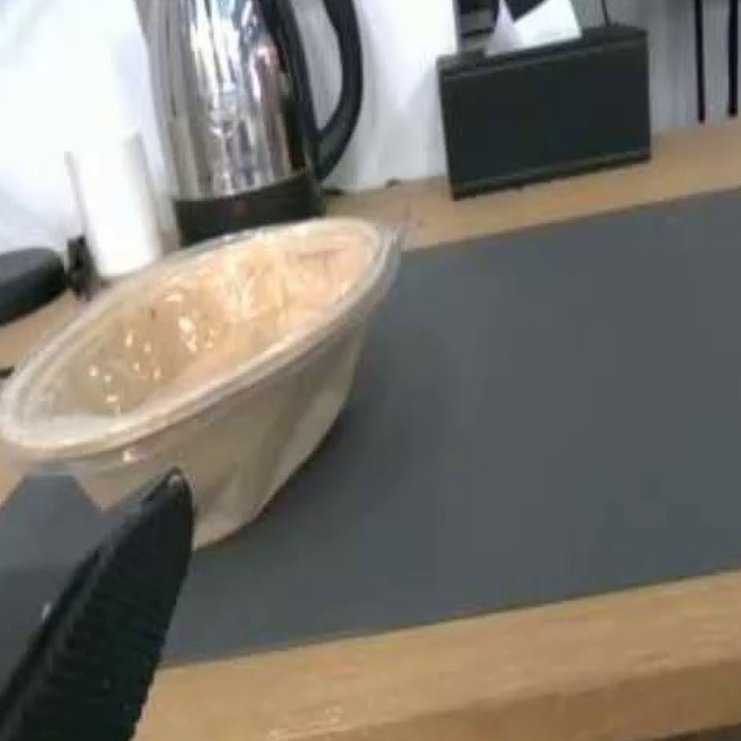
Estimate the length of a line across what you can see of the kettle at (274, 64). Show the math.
Actual size ≈ 20.1 cm
Endpoints: (151, 78), (360, 55)
Size in pixels = √((360 - 151)² + (78 - 55)²) = 210 px
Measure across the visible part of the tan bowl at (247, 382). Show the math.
Actual size ≈ 12.5 cm
Endpoints: (131, 279), (318, 445)
Size in pixels = √((318 - 131)² + (445 - 279)²) = 250 px
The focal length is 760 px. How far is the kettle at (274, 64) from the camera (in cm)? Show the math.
Distance = focal length · actual size / size in pixels = 760 · 20.1 / 210 = 72.7 cm
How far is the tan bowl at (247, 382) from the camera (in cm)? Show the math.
Distance = focal length · actual size / size in pixels = 760 · 12.5 / 250 = 38.0 cm
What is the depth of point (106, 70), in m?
0.833
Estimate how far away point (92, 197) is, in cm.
67.4
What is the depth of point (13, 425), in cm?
28.0
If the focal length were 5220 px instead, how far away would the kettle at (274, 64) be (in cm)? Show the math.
Distance = focal length · actual size / size in pixels = 5220 · 20.1 / 210 = 499.6 cm
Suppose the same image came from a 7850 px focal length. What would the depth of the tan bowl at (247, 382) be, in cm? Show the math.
Distance = focal length · actual size / size in pixels = 7850 · 12.5 / 250 = 392.5 cm
